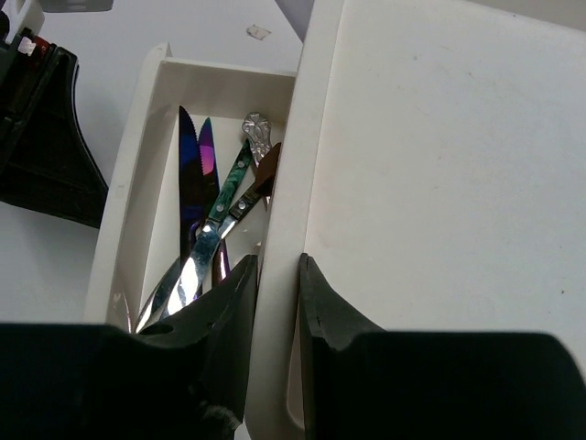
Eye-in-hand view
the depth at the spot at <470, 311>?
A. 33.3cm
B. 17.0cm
B
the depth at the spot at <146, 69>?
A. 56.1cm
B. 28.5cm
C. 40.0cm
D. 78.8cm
B
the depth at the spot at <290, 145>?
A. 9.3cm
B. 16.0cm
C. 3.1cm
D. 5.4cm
B
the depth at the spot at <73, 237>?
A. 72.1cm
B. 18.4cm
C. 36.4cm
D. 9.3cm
C
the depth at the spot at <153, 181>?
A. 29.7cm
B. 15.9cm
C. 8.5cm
A
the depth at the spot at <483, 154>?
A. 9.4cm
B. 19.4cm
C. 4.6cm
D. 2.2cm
B
